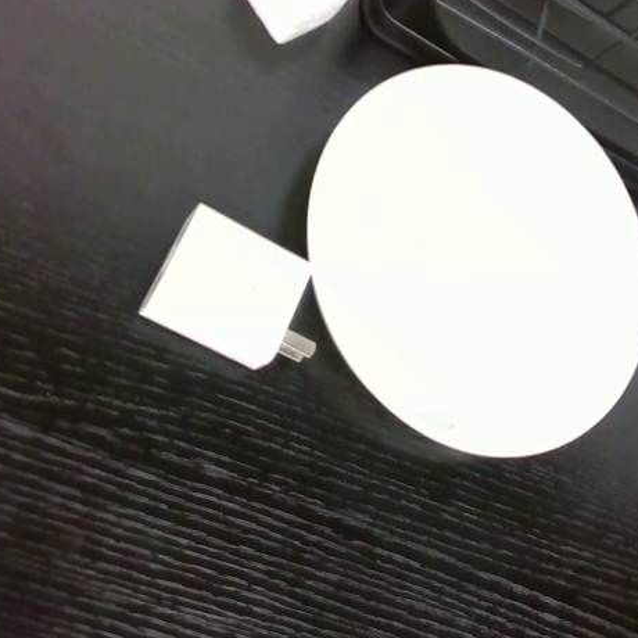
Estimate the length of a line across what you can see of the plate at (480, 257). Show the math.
Actual size ~ 19.2 cm
Edges: (479, 67), (479, 454)
Apparent size = 454 - 67 = 387 px
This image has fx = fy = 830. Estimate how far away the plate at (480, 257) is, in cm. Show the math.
Depth = focal length * actual size / apparent size = 830 * 19.2 / 387 = 41.2 cm
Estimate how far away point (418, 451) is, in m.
0.386
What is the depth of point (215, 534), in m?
0.338
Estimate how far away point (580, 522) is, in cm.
41.6
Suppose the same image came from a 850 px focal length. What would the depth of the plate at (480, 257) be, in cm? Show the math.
Depth = focal length * actual size / apparent size = 850 * 19.2 / 387 = 42.2 cm
